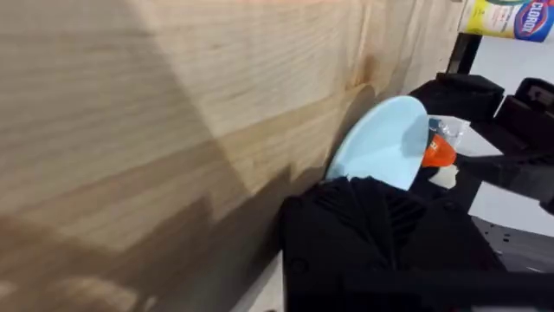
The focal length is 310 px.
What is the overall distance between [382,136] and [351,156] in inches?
1.13

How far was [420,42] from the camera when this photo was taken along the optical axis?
36.6 centimetres

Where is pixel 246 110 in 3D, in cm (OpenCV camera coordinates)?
(-0.9, -1.5, 10.0)

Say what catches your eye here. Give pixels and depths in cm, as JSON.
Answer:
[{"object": "yellow container", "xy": [505, 20], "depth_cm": 75.6}]

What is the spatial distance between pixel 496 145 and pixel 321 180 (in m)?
0.229

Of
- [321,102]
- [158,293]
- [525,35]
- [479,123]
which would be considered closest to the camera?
[158,293]

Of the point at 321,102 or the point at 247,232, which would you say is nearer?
the point at 247,232

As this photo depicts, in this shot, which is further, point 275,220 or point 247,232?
point 275,220

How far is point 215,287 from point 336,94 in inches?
4.41

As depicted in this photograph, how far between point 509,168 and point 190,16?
0.243 m

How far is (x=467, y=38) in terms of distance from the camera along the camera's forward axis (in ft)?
4.128

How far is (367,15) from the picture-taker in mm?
173

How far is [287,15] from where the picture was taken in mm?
103

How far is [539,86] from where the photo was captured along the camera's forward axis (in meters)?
0.301

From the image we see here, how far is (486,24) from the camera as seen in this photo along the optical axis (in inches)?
30.67

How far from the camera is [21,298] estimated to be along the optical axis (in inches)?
2.26

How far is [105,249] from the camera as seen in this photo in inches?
2.76

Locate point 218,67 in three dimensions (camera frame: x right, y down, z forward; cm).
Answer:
(-1.5, -2.4, 8.3)
